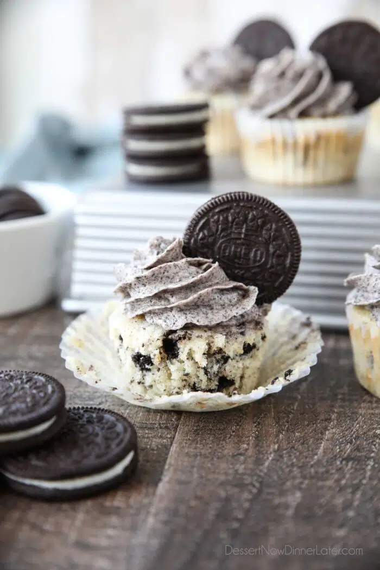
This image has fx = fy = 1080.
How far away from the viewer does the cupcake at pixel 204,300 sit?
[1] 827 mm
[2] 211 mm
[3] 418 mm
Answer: [3] 418 mm
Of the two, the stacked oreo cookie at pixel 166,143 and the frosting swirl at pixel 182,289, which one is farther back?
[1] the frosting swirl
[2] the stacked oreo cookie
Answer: [2] the stacked oreo cookie
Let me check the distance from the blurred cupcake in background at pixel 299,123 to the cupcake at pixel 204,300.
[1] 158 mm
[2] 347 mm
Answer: [1] 158 mm
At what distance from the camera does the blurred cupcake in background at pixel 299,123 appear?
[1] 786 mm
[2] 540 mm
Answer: [2] 540 mm
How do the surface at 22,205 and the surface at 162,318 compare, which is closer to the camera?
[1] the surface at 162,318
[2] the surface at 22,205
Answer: [1] the surface at 162,318
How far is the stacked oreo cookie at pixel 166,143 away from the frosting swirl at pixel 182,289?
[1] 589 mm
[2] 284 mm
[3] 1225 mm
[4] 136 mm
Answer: [4] 136 mm
